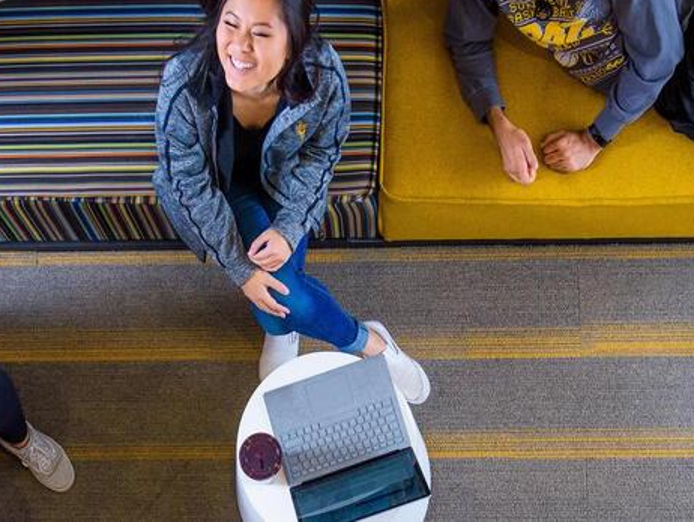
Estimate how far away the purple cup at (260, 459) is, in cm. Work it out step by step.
Edge pixels: (260, 432), (260, 481)
Physical size ≈ 10.8 cm
Apparent size = 481 − 432 = 49 px
Focal length ≈ 900 px
Depth = focal length × physical size / apparent size = 900 × 10.8 / 49 = 198.4 cm
